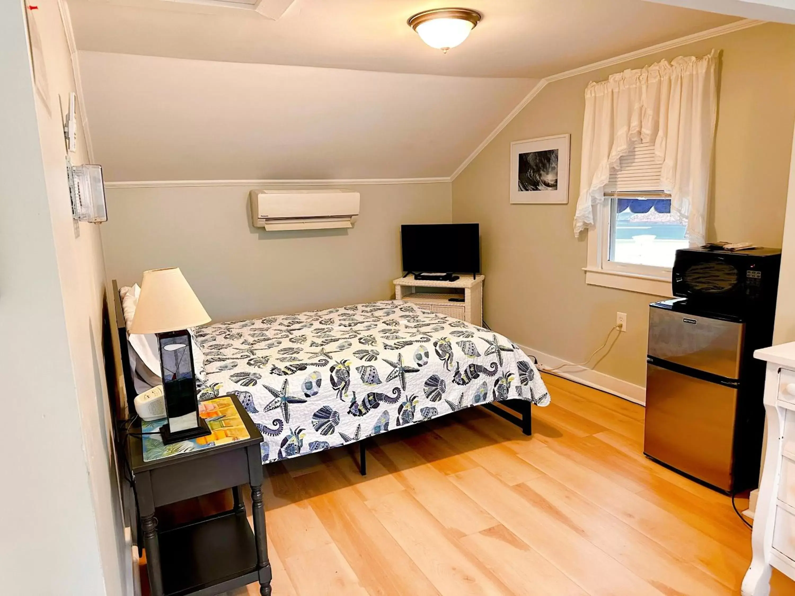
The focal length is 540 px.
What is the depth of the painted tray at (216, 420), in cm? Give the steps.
Edge pixels: (141, 441), (241, 419)
Physical span ≈ 35.7 cm
Span in the image = sqrt((241 - 141)^2 + (441 - 419)^2) = 102 px
Distance = focal length * physical span / span in the image = 540 * 35.7 / 102 = 189.0 cm
